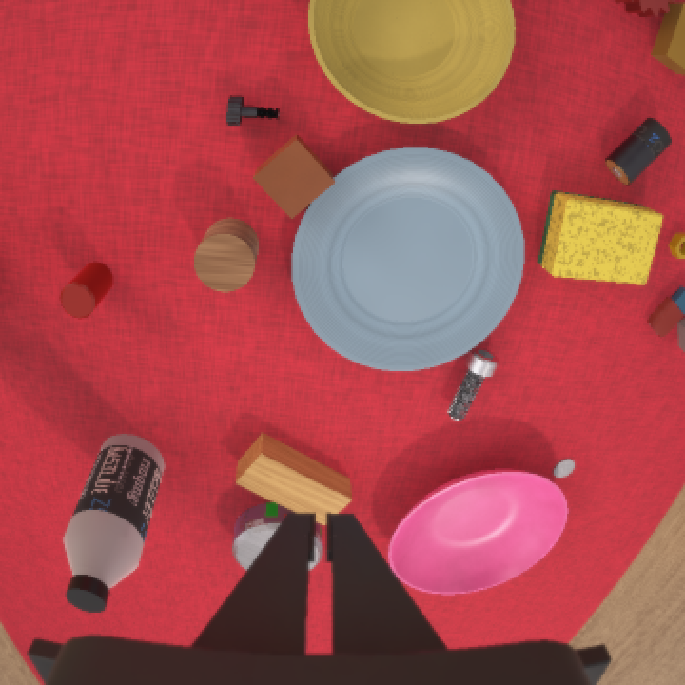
Estimate how far from the lens the bolt near (470,381) is. Roughly is fine. Use a full sentence.
Answer:
The bolt near (470,381) has a depth from the camera of 16 inches.
What is the distance that the fingertips are from the plate near (408,259)? Roughly is fine. Use a full sentence.
Answer:
The separation between the fingertips and the plate near (408,259) measures 9 inches.
Robot self-check: advance 20 inches in gripper direction; still short of the bowl near (413,54)?
Answer:
no
For the fingers to point straight at the bolt near (246,111), how much horizontal and vertical travel is needed? Roughly is fine. Use a full sentence.
Answer:
Lining the jaws up with the bolt near (246,111) requires a translation of 2 inches left and 5 inches up.
How far left or right of the fingertips is the bowl near (413,54)? Roughly is fine. Use a full sentence.
Answer:
The side-to-side move that centers the gripper on the bowl near (413,54) is 2 inches right.
